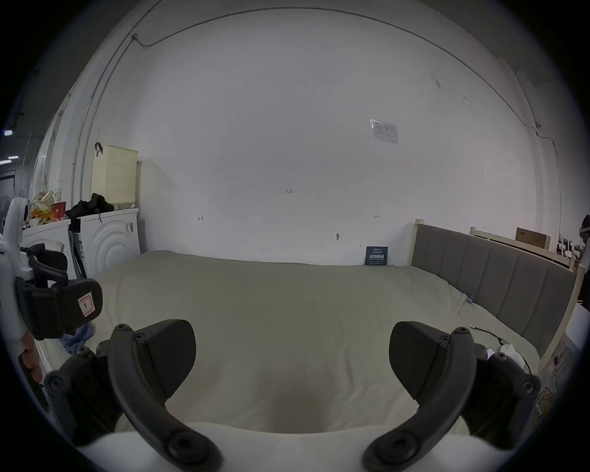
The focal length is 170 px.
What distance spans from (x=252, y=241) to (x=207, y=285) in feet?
1.643

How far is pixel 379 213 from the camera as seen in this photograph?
1.121 metres

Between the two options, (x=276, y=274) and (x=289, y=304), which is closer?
(x=289, y=304)

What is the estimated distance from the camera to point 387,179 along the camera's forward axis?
3.536 feet

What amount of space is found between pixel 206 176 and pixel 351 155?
1.018 meters

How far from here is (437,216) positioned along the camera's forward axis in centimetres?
110.5

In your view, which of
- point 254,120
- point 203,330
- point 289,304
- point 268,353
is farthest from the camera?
point 254,120

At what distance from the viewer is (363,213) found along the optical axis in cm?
112.4

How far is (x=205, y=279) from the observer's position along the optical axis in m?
0.775

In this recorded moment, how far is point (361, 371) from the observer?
32.0 cm

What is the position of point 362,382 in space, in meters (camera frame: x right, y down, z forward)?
(0.153, 0.335, 0.288)

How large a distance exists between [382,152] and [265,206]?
2.959 feet

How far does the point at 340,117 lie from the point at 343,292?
1.117 meters

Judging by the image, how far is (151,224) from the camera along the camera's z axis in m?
1.165

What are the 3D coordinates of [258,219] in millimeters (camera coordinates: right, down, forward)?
(-242, -115, 1145)

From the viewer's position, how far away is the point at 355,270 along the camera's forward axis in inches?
39.97

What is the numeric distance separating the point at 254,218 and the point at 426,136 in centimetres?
150.9

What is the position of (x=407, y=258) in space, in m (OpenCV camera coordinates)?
(0.862, 0.167, 1.155)

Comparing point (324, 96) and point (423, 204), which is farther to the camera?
point (423, 204)

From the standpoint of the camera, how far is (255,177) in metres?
1.098

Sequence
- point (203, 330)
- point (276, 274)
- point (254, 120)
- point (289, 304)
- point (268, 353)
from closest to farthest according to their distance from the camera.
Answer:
1. point (268, 353)
2. point (203, 330)
3. point (289, 304)
4. point (276, 274)
5. point (254, 120)

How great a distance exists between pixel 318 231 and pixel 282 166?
493 mm

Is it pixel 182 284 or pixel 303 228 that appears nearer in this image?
pixel 182 284
